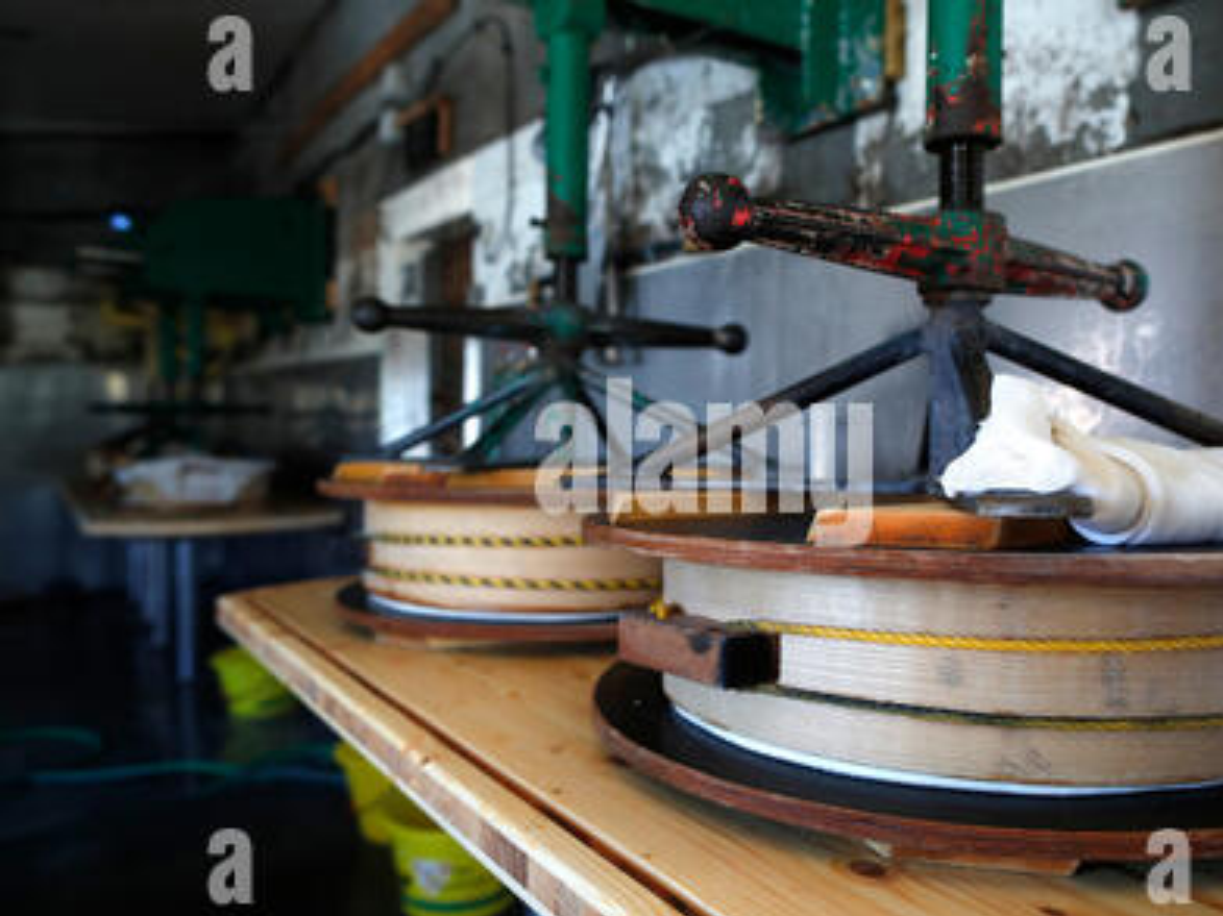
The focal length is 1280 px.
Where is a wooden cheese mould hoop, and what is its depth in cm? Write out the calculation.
Location: (480, 548)
Endpoints: (323, 492), (655, 592)
Size in the image = √((655 - 323)² + (592 - 492)²) = 347 px
Real size ≈ 47.8 cm
Depth = focal length × real size / size in the image = 1280 × 47.8 / 347 = 176.3 cm
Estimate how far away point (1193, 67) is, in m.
1.852
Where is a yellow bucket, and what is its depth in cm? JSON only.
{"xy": [439, 873], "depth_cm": 285.9}
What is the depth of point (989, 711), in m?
1.091
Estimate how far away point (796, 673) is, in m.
1.158
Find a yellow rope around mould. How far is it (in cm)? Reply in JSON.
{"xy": [1040, 642], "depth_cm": 107.8}
